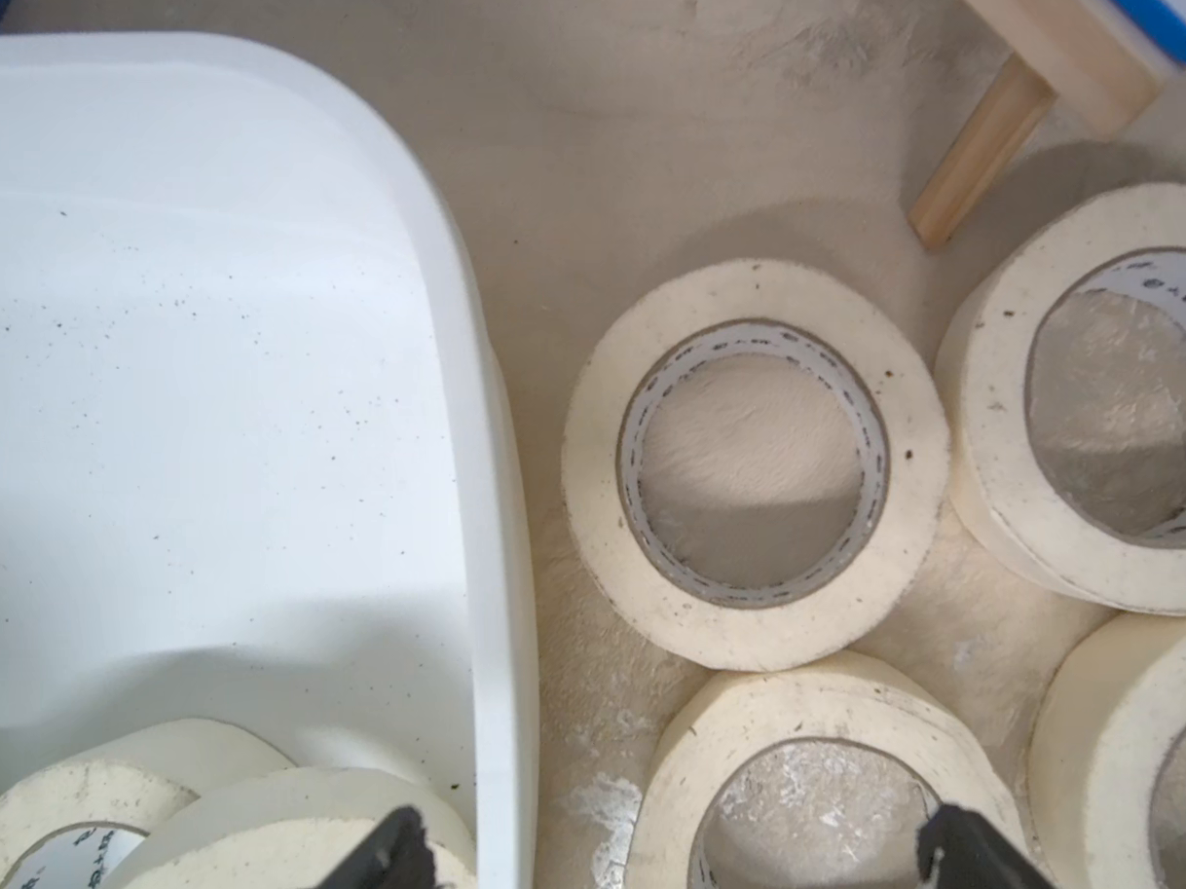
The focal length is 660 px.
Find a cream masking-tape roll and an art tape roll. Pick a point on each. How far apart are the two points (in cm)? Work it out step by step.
Cream masking-tape roll: at (22, 885), depth ≈ 21.3 cm
Art tape roll: at (756, 305), depth ≈ 19.8 cm
Difference in the image plane ≈ 29.3 cm
Depth difference = 21.3 - 19.8 = 1.5 cm
Straight-line distance = sqrt(difference in the image plane^2 + depth difference^2) = sqrt(29.3^2 + 1.5^2) = 29.3 cm
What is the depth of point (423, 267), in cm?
14.9
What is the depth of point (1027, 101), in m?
0.175
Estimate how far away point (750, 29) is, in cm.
23.9
